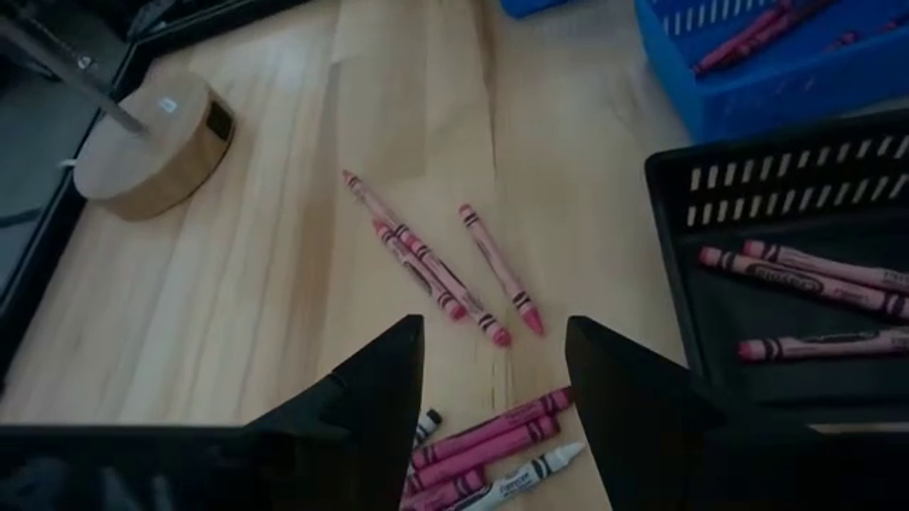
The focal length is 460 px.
To approach the pinkish-red crayon @ (541, 427) from the side facing the maroon crayon @ (888, 341), do I come in from the left or right, in the camera view?
Right
Suppose the image is cut in two down the middle and only the left piece is saved. Is the part of the black tray @ (841, 156) in the saved piece?
No
If the image is given a quarter turn counterclockwise, would the maroon crayon @ (888, 341) end up above or below the pinkish-red crayon @ (541, 427)?
Above
To get rid of the part of the black tray @ (841, 156) with a single half-width crop, which side should I cut away, right or left?
Right
